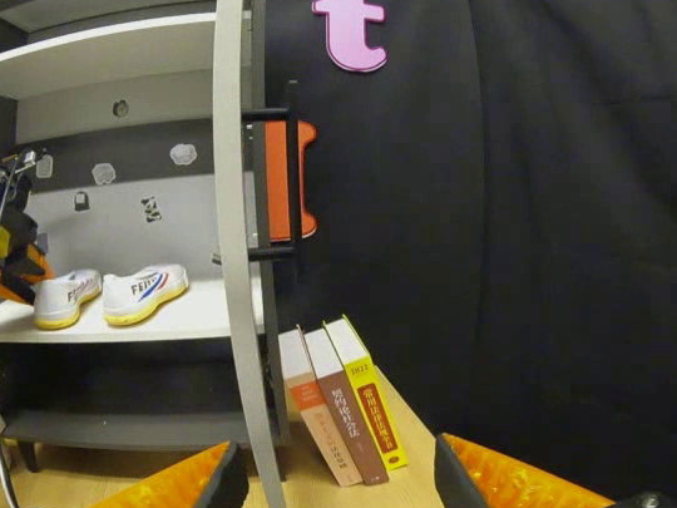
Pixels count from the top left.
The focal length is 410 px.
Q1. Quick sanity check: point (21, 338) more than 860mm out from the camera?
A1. No.

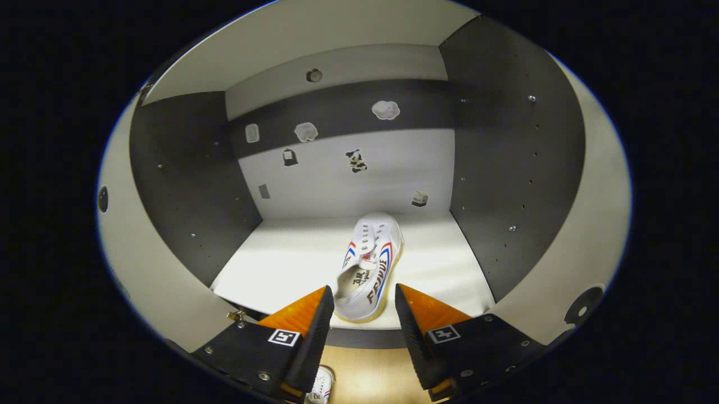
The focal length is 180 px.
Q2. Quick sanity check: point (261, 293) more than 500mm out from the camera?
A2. No.

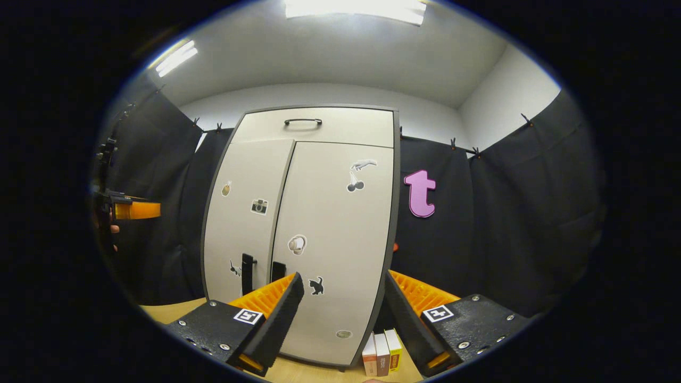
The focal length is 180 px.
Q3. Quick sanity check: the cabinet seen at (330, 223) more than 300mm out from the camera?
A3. Yes.

